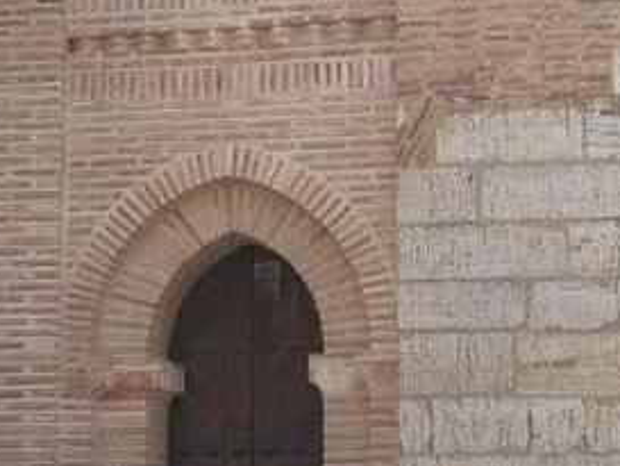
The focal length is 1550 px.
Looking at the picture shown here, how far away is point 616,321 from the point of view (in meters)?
8.37

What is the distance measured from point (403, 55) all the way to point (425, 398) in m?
1.99

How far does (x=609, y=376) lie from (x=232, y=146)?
260cm

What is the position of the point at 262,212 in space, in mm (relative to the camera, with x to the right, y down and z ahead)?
(-284, -120, 9272)

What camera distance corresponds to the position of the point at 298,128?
9.16m

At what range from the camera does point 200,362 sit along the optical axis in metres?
9.55

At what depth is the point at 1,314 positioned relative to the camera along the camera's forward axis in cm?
931

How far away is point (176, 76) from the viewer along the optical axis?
31.0ft

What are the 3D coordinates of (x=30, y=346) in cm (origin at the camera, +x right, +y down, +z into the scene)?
(-166, 68, 925)

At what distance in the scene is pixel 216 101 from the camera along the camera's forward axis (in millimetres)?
9331

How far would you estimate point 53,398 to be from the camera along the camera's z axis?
362 inches

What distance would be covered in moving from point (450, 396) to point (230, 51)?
252 cm

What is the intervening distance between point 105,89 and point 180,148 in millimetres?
638

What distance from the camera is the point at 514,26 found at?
8862 millimetres

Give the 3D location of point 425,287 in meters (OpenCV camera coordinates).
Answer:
(0.65, 0.30, 8.61)

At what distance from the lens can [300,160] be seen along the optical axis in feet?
29.9

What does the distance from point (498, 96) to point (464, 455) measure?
203 cm

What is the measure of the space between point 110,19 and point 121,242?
54.6 inches
